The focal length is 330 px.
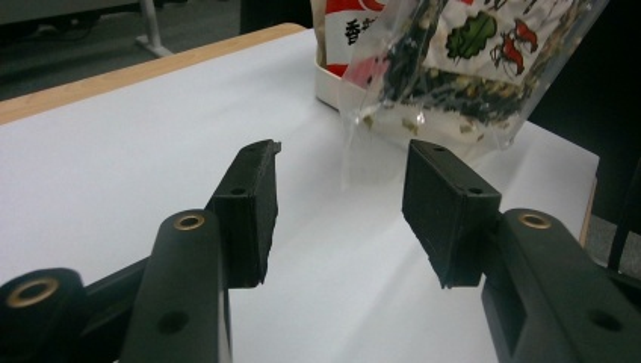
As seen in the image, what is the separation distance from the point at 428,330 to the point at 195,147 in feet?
0.91

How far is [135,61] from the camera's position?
5.510ft

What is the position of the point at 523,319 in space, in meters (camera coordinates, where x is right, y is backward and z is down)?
(0.041, -0.066, 0.028)

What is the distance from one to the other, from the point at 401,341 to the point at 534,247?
0.20m

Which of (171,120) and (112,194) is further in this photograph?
(171,120)

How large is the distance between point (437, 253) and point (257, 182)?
2.06 inches

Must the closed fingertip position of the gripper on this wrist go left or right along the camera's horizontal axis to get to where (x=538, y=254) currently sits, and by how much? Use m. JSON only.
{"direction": "right", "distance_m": 0.038}

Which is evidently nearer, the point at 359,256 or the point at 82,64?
the point at 359,256

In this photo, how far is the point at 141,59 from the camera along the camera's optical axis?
1704mm

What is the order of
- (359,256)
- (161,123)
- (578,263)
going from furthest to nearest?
1. (161,123)
2. (359,256)
3. (578,263)

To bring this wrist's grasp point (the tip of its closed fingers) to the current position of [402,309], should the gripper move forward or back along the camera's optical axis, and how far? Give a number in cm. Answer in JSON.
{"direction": "forward", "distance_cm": 14.6}

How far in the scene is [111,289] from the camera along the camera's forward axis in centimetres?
6.7

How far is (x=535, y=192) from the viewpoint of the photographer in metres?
0.38

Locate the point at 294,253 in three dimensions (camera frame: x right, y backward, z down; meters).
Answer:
(-0.022, -0.273, 0.059)

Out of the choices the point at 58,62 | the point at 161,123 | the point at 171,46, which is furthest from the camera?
the point at 171,46

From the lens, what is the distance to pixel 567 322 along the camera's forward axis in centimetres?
4.9

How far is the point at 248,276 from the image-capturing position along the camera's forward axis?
0.08m

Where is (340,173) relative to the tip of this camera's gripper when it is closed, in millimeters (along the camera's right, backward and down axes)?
(17, -243, -5)

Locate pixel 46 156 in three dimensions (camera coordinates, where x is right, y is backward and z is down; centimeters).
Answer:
(-25.6, -30.4, -2.4)

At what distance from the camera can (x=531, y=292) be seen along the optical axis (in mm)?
59

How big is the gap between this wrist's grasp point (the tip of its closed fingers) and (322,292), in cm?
17.1

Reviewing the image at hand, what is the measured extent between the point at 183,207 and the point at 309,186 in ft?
0.39

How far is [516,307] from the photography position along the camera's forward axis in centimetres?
6.9

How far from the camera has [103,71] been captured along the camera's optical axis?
1572 mm

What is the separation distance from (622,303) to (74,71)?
1.99 meters

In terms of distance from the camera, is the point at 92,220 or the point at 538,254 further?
the point at 92,220

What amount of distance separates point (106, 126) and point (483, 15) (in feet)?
1.20
